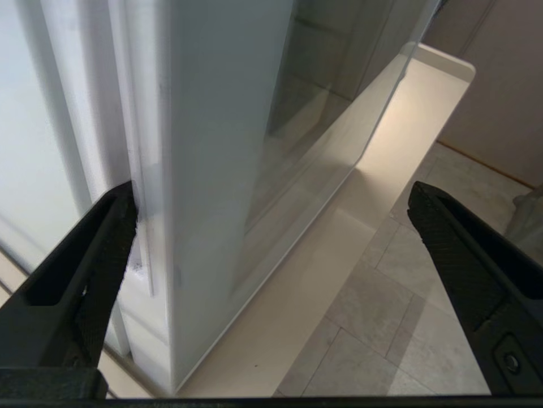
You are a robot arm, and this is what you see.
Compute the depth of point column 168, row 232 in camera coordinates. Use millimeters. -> It's about 129 millimeters away.
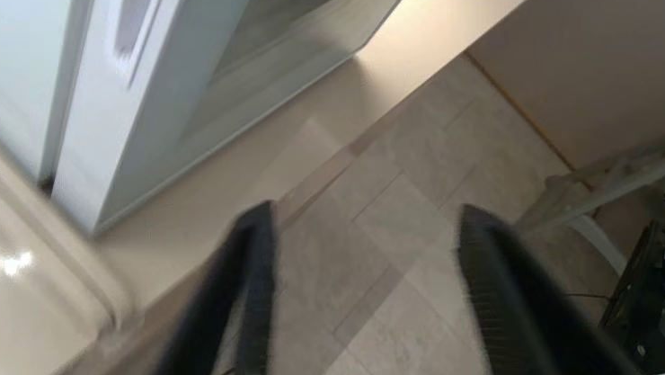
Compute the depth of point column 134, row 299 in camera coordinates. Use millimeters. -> It's about 414 millimeters away.
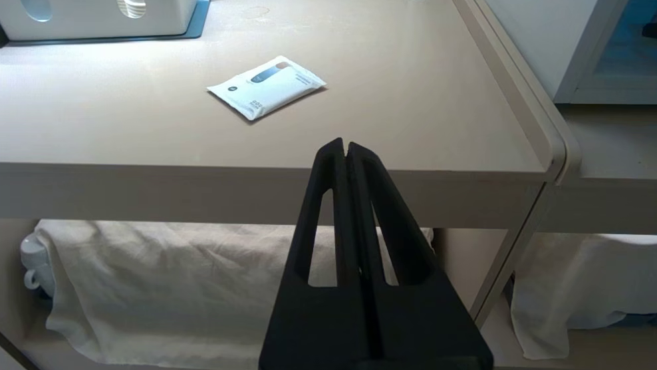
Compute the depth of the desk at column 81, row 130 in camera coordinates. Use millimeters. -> It's about 492 millimeters away.
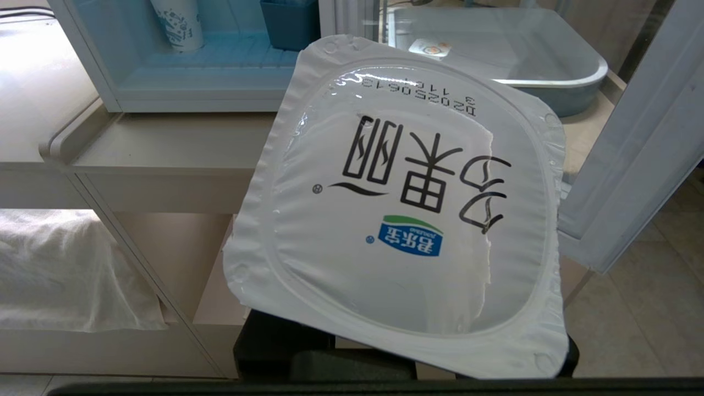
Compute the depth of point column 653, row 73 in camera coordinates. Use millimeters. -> It's about 227 millimeters away.
